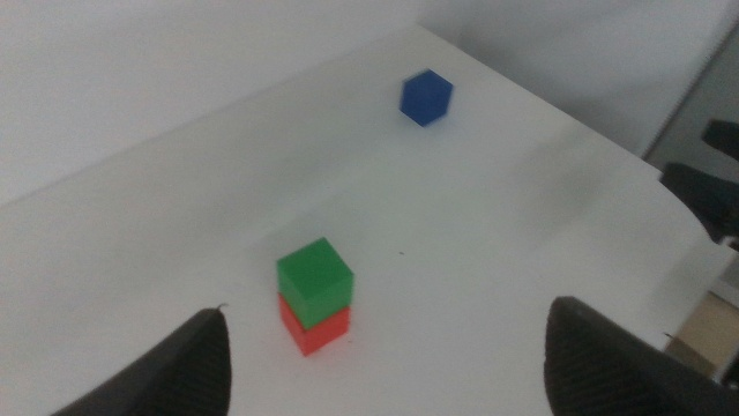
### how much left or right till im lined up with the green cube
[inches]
1.9 to the left

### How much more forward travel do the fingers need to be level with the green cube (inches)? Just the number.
11.5

